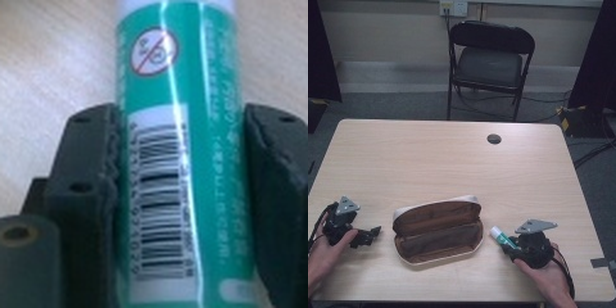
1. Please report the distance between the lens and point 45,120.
About 123 mm.
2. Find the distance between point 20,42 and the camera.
About 130 mm.
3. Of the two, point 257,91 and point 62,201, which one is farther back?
Point 257,91.
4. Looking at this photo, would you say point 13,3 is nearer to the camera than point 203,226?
No.
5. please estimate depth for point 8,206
About 116 mm.
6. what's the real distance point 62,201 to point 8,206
About 48 mm.
